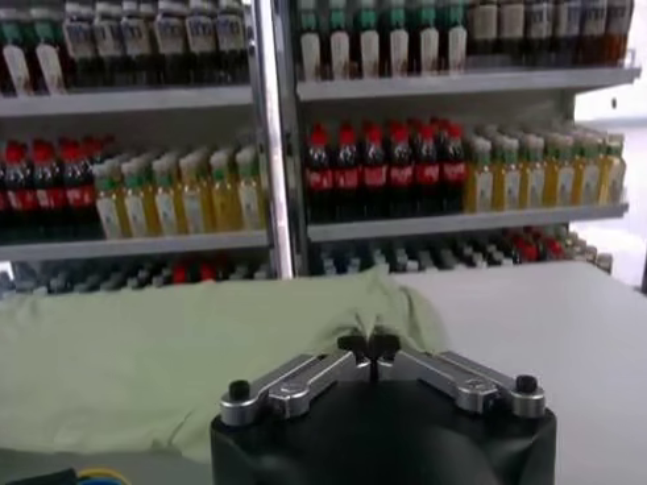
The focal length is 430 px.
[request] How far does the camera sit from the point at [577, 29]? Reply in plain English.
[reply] Somewhere near 106.5 cm.
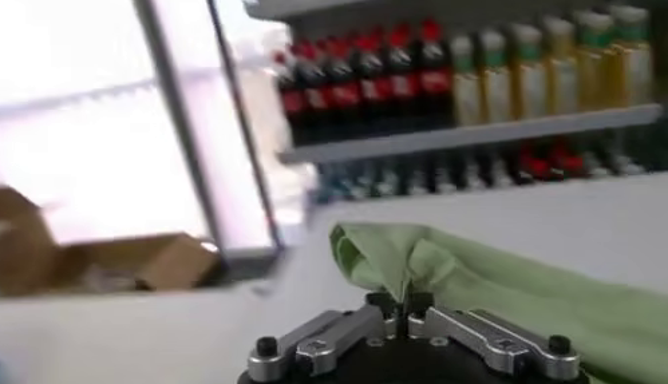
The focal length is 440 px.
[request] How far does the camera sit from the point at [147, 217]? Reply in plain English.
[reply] Somewhere near 222.0 cm.
